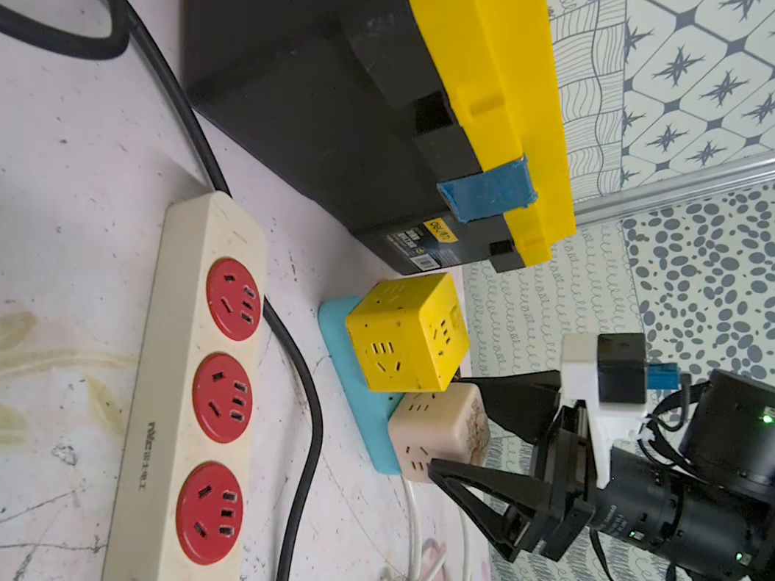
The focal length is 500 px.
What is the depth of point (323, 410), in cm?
35.4
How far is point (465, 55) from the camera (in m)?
0.221
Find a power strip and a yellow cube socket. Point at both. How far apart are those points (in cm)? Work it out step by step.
Power strip: at (181, 499), depth ≈ 18.7 cm
Yellow cube socket: at (406, 325), depth ≈ 31.5 cm
Gap in the image plane ≈ 11.9 cm
Depth gap = 31.5 − 18.7 = 12.8 cm
Distance = √(gap in the image plane² + depth gap²) = √(11.9² + 12.8²) = 17.5 cm
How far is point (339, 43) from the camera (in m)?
0.222
